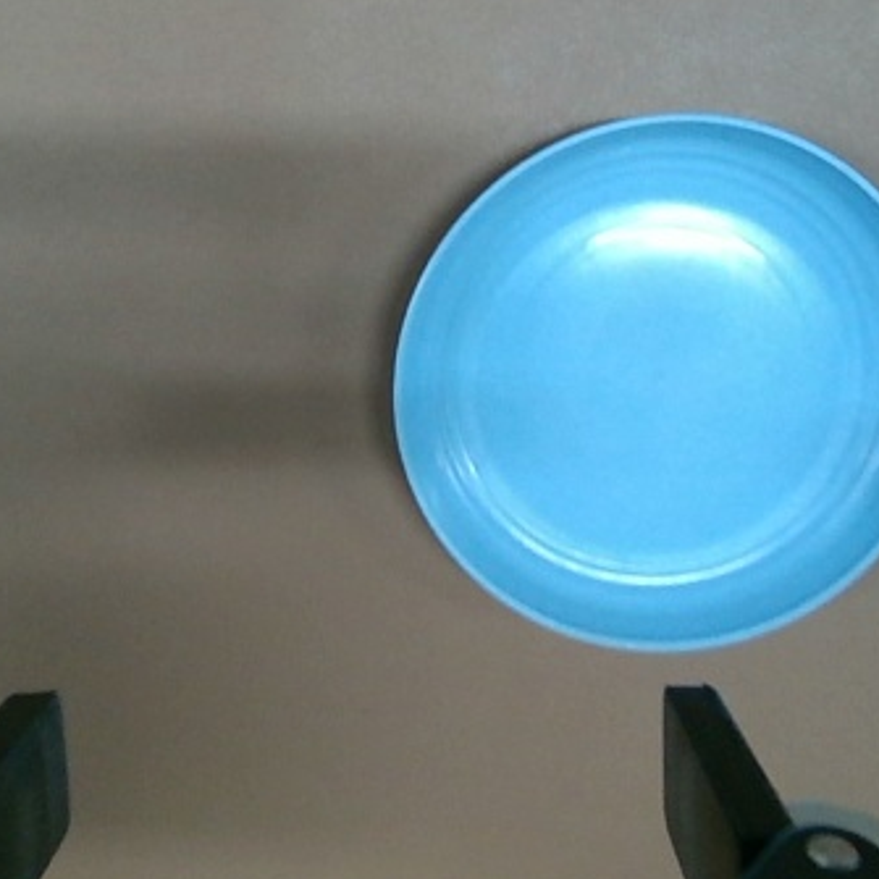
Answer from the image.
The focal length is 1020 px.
How far are the pincers' tips from the blue plate at [675, 373]? No need to be exact. The fingertips are 24 centimetres from the blue plate at [675, 373].
